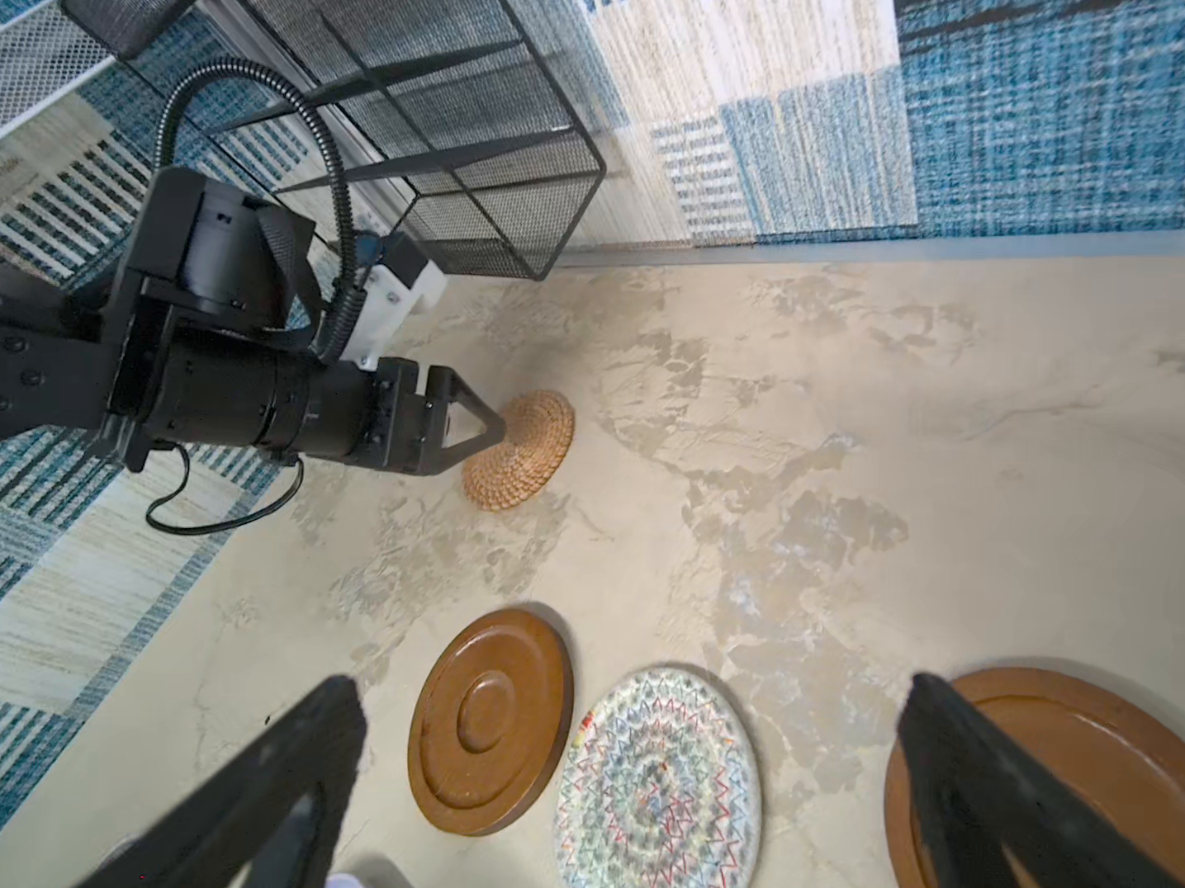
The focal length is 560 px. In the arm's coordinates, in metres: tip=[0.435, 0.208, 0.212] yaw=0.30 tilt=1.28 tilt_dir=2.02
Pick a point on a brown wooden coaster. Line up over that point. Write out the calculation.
Brown wooden coaster: pixel (490, 724)
Spot straight below the gripper: (857, 870)
Offset right in the picture ≈ -0.189 m
Offset up in the picture ≈ 0.070 m
Picture right, in the arm's axes = (cos(yaw), sin(yaw)) = (cos(0.30), sin(0.30)) = (0.955, 0.296)
Picture up, in the arm's axes = (-sin(yaw), cos(yaw)) = (-0.296, 0.955)
Move = offset right · picture right + offset up · picture up = -0.189 · (0.955, 0.296) + 0.070 · (-0.296, 0.955) = (-0.201, 0.011) m
Goal = tip + move = (0.435, 0.208) + (-0.201, 0.011) = (0.234, 0.219) m
Distance to move = √((-0.201)² + 0.011²) = 0.201 m
Already lined up (within 0.02 m)? 0.201 ≥ 0.02, so no
